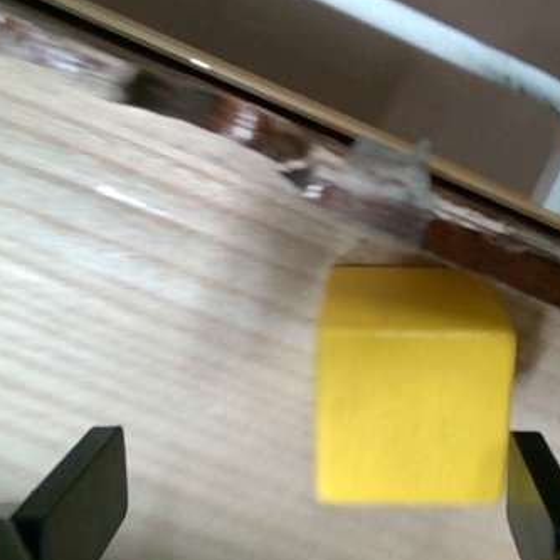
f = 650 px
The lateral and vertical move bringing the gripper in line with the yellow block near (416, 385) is 2.3 centimetres right and 1.9 centimetres up.
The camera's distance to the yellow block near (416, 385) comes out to 15.6 centimetres.
